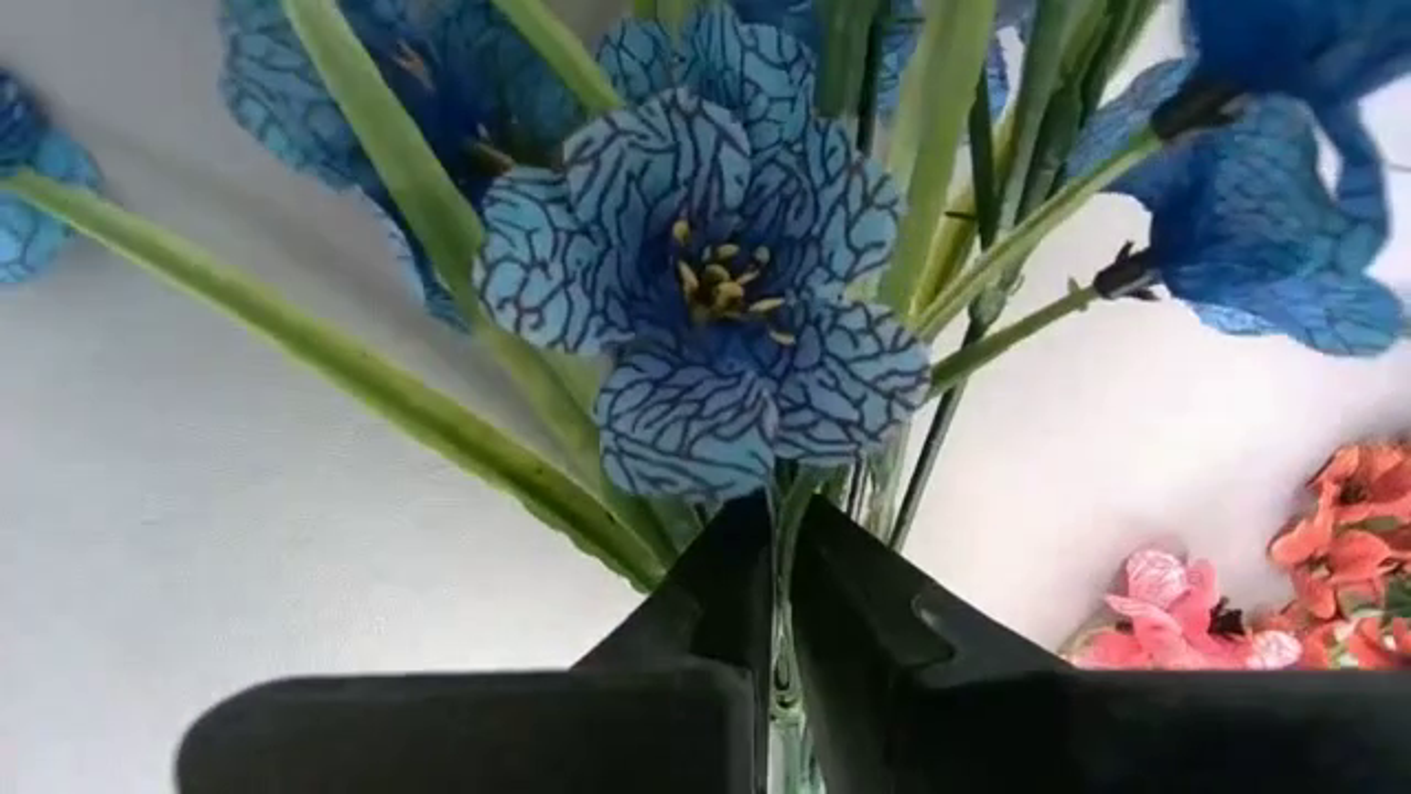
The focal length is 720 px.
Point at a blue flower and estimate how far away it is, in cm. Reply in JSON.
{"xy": [677, 252], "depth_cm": 8.6}
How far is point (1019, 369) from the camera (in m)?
0.14
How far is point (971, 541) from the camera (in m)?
0.16
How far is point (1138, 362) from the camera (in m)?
0.15
